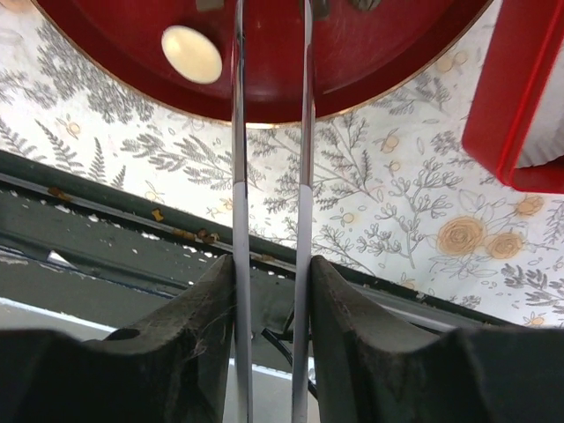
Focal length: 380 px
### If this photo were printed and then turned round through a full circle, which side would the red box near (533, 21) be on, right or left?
right

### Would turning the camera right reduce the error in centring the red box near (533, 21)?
yes

